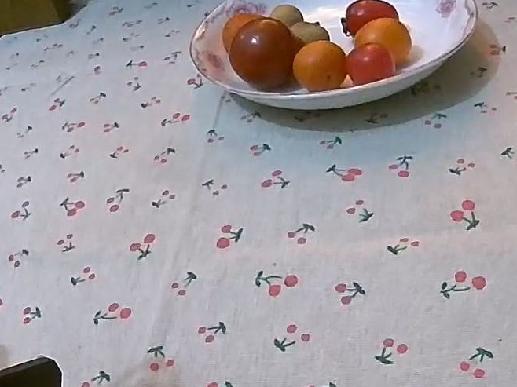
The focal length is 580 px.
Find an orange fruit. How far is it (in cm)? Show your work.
Location: (320, 67)
Opposite edges: (292, 66), (346, 66)
Apparent span = 346 - 292 = 54 px
Actual span ~ 3.0 cm
Distance from the camera = focal length * actual span / apparent span = 580 * 3.0 / 54 = 32.2 cm
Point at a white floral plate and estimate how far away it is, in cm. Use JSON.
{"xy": [438, 11], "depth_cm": 35.8}
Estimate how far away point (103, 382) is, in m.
0.230
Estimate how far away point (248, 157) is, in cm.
31.4
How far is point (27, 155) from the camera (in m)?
0.346
